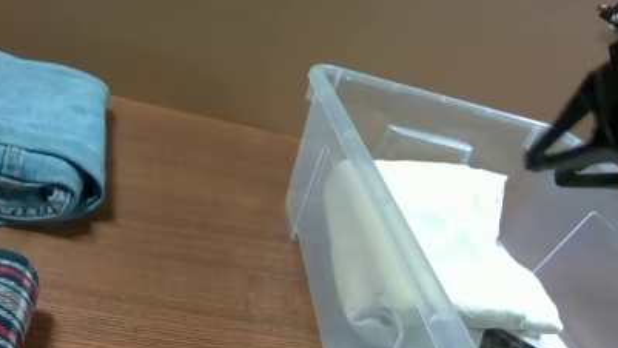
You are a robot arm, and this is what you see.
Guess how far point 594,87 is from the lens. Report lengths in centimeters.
35.2 centimeters.
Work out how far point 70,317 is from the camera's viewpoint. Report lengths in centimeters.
28.7 centimeters.
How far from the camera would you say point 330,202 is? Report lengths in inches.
13.6 inches.
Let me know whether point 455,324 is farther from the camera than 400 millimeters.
No.
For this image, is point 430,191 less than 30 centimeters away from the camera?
No.
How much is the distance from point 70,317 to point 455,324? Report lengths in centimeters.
22.3 centimeters.
